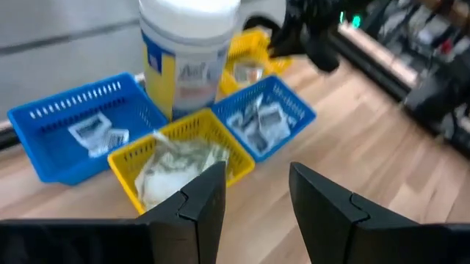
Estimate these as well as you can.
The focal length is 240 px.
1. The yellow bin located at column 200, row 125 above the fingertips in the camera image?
Yes.
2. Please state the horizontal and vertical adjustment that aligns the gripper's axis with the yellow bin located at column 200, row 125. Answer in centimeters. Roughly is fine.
The alignment correction needed for the yellow bin located at column 200, row 125 in the gripper's own frame is 7 cm left and 6 cm down.
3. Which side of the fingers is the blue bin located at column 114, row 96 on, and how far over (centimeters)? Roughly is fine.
Taken left-right from the claw, the blue bin located at column 114, row 96 is located 20 cm left.
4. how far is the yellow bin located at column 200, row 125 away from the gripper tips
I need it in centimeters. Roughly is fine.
The Euclidean distance from the gripper fingertips to the yellow bin located at column 200, row 125 is 27 cm.
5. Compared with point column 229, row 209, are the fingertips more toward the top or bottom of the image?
The fingertips are closer to the top edge than point column 229, row 209.
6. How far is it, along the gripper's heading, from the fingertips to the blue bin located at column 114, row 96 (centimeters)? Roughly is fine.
Projected onto the approach axis, the distance from the fingertips to the blue bin located at column 114, row 96 comes to 27 cm.
